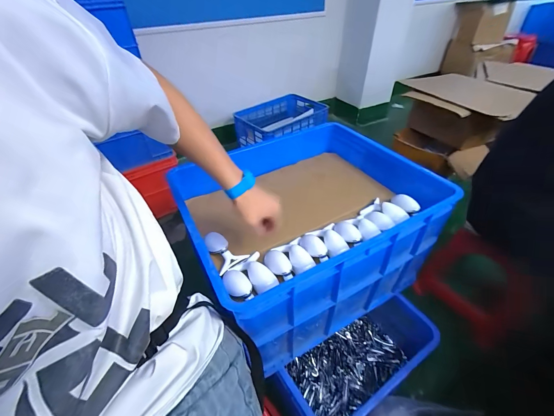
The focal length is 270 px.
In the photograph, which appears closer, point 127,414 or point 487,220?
point 127,414

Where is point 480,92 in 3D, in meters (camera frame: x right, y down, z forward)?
(0.998, -0.564, 1.304)

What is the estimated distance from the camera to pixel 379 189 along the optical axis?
0.771 meters

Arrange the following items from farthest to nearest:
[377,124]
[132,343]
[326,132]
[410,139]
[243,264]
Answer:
[377,124] > [410,139] > [326,132] > [243,264] > [132,343]

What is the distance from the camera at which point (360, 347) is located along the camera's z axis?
83.9 centimetres

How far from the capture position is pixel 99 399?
0.276 metres

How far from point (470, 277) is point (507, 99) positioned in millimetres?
870

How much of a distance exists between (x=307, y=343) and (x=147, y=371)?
460 millimetres

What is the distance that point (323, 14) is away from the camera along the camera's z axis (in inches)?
55.92

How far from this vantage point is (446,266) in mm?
1127

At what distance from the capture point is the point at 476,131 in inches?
42.26

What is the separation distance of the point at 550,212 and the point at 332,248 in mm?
522

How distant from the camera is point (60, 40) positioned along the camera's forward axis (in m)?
0.179

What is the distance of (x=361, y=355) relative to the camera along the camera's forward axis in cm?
81.9

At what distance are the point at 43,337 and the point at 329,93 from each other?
2146 mm

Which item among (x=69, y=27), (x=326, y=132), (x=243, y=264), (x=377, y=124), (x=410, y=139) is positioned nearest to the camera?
(x=69, y=27)

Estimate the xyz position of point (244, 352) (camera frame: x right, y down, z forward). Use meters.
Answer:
(-0.055, 0.246, 0.456)

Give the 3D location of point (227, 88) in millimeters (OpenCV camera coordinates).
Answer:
(-377, -914, 2049)

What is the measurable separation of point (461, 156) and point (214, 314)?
1284 mm

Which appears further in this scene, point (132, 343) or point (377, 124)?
point (377, 124)

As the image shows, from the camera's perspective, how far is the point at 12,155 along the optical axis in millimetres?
160

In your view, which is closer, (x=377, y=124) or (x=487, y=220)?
(x=487, y=220)

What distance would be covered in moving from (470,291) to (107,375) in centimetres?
118.7
